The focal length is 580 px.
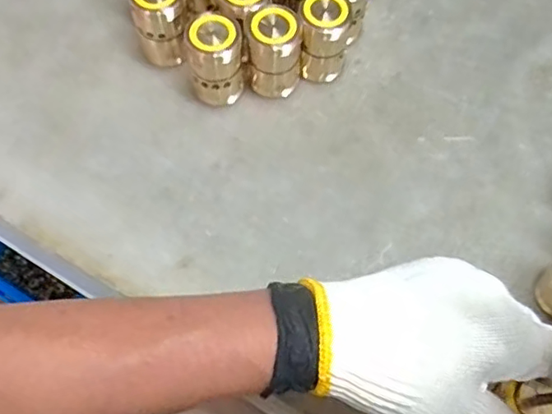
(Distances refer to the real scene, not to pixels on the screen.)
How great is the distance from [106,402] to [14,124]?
0.248m

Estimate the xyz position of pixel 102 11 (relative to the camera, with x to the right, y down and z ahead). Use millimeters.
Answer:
(-140, -158, 478)

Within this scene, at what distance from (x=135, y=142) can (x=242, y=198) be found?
0.089 meters

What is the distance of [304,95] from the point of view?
45.4 centimetres

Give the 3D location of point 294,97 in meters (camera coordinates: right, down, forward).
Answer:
(0.015, -0.085, 0.453)

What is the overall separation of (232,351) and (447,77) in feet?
0.973

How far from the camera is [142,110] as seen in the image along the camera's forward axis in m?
0.439

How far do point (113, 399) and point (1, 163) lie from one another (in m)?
0.231

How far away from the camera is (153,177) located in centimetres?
41.7

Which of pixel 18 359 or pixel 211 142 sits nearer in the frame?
pixel 18 359

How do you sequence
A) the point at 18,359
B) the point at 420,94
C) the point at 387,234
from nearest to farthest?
the point at 18,359 → the point at 387,234 → the point at 420,94

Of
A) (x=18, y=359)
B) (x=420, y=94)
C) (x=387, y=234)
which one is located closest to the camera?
(x=18, y=359)

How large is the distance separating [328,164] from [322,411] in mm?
173

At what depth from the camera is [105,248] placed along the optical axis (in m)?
0.397

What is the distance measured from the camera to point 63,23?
47.0 cm

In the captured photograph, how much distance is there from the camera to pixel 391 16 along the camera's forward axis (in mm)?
484

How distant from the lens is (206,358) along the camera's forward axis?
10.59 inches

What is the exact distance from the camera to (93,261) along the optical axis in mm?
395

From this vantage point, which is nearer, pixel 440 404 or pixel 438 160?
pixel 440 404

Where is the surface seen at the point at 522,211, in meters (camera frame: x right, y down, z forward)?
(0.180, 0.003, 0.418)

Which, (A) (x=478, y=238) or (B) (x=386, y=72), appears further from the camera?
(B) (x=386, y=72)

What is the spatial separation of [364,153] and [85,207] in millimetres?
203

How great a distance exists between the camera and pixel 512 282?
0.394 metres
